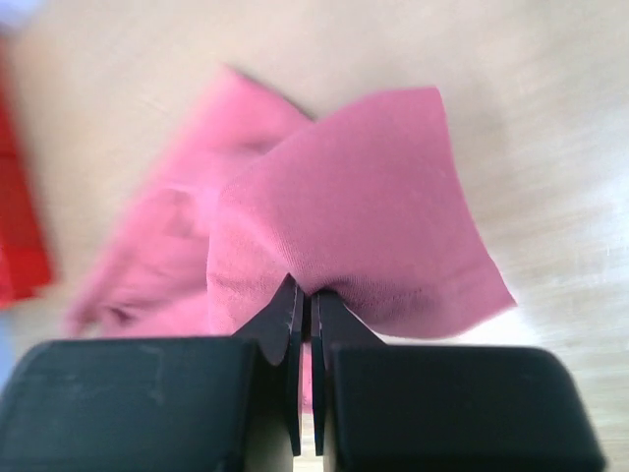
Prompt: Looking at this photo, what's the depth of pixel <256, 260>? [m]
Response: Approx. 0.146 metres

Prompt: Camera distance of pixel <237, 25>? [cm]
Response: Approx. 37.4 centimetres

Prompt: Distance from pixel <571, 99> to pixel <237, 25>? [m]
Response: Approx. 0.299 metres

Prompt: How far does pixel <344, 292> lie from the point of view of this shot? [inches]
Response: Approx. 5.1 inches

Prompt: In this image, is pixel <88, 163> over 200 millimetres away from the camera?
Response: Yes

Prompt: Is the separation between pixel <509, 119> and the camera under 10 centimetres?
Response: No

